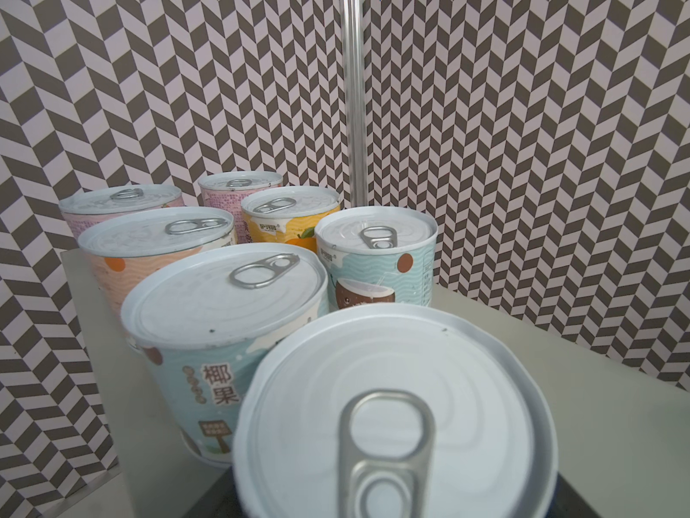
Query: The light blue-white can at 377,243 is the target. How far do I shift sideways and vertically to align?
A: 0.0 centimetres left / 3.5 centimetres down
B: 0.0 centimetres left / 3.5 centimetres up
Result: B
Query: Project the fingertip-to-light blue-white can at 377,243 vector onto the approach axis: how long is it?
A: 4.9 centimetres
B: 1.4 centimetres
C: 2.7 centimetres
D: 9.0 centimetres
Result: D
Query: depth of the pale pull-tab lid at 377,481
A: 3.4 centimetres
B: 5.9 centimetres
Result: B
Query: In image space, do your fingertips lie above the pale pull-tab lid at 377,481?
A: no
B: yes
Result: B
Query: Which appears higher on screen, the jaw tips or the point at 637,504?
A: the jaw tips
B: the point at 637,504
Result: A
